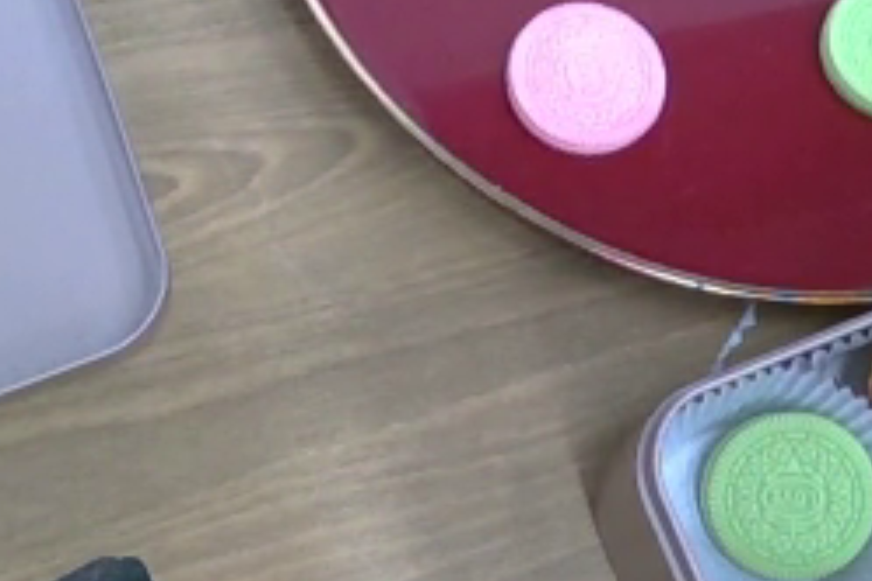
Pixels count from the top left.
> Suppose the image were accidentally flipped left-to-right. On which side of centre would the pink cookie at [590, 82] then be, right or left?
left
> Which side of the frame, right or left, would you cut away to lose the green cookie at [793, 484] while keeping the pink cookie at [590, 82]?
right
